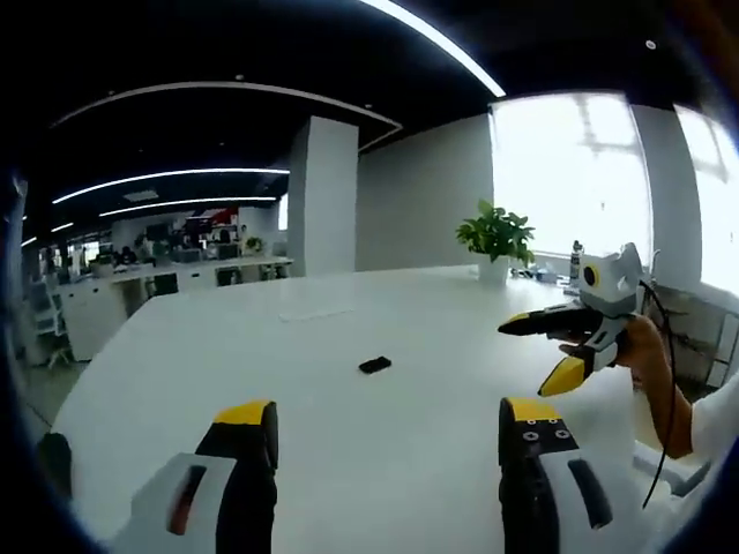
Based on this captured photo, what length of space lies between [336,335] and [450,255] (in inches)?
98.67

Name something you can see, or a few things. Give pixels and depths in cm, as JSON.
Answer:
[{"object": "white pillar", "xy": [323, 195], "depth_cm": 285.4}, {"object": "potted plant", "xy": [498, 237], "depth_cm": 94.5}, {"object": "white table", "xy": [290, 381], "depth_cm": 26.9}, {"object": "small black plastic buckle", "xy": [374, 365], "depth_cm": 31.6}, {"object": "faint flat sheet", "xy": [314, 313], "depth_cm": 54.1}]

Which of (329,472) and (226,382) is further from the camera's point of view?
(226,382)

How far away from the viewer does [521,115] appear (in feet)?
5.962

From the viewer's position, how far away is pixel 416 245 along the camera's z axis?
3.069 m

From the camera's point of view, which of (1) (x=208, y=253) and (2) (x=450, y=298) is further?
(1) (x=208, y=253)

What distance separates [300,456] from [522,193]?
2733 millimetres

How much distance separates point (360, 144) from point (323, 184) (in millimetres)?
1059

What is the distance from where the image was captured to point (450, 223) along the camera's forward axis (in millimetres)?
2663

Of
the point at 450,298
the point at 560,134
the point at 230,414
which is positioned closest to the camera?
the point at 230,414

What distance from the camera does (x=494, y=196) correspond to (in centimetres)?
224.7

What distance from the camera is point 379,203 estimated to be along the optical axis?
11.335 feet

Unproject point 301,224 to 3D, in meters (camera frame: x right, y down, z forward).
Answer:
(-0.975, -0.829, 2.832)

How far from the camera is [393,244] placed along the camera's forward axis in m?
3.364

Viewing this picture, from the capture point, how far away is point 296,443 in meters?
0.172

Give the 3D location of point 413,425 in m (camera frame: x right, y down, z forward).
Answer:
(0.031, 0.125, 0.203)

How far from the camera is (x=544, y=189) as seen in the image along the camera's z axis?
1.900 m

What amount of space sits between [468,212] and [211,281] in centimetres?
276.1
